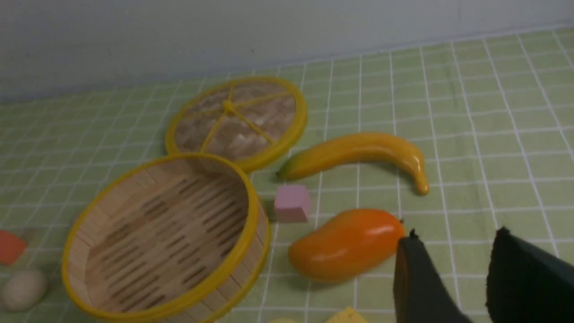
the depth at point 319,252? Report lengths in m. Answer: 0.405 metres.
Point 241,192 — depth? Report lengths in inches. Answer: 19.2 inches.
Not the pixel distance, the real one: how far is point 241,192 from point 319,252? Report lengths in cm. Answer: 13.1 centimetres.
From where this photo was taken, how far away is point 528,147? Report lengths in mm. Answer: 483 millimetres.
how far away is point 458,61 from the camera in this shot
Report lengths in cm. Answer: 62.0 centimetres.
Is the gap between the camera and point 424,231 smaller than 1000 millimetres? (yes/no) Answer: Yes.
